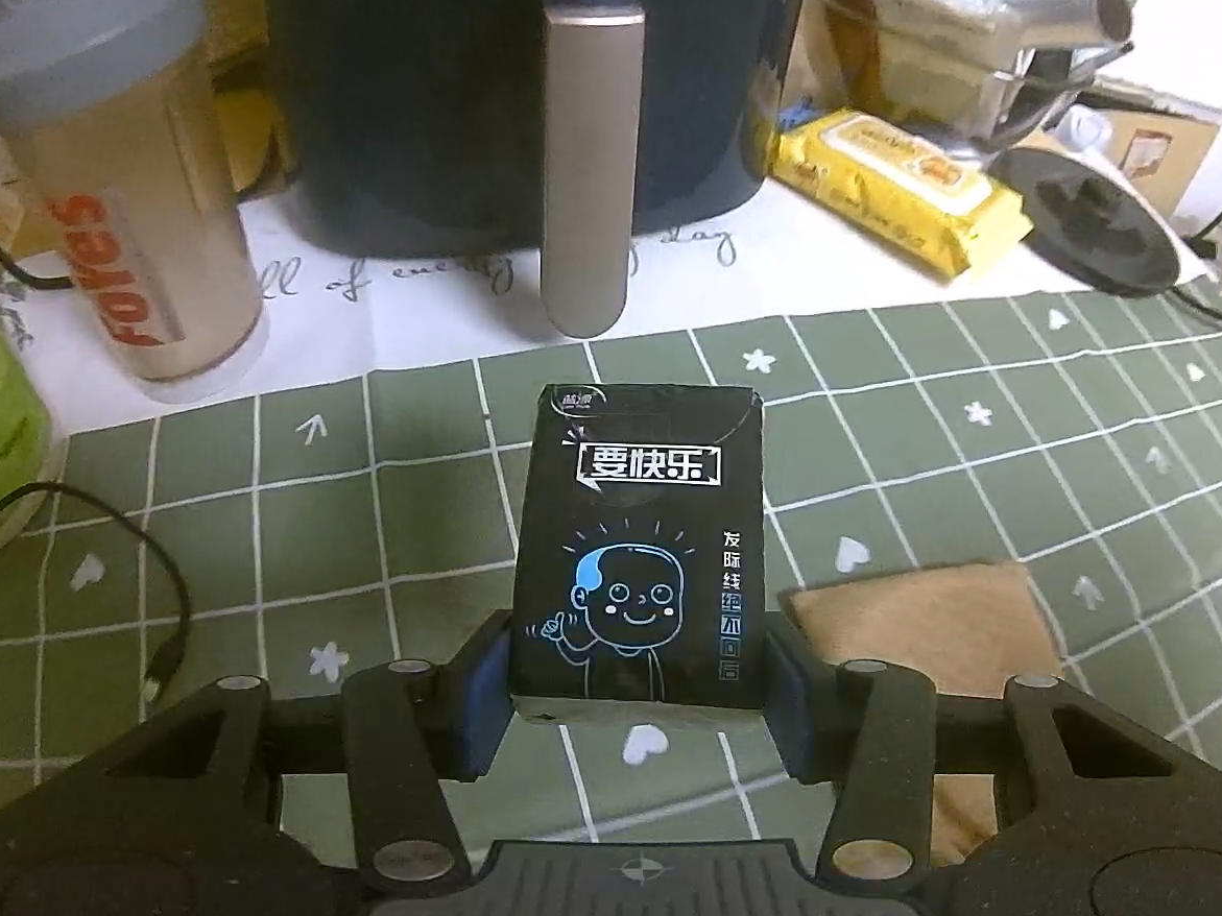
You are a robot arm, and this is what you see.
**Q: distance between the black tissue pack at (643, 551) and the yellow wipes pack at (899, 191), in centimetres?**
31.9

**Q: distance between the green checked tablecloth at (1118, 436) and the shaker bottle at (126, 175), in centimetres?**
44.6

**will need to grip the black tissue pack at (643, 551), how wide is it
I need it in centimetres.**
4.7

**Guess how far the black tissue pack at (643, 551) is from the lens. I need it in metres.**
0.145

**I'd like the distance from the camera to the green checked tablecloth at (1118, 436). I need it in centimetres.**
34.3

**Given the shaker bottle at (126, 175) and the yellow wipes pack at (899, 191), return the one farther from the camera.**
yellow wipes pack

